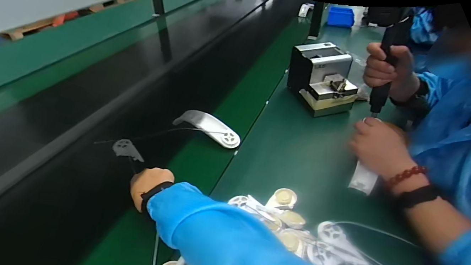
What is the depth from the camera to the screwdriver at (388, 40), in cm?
52.2
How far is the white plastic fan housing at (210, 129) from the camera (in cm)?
69.3
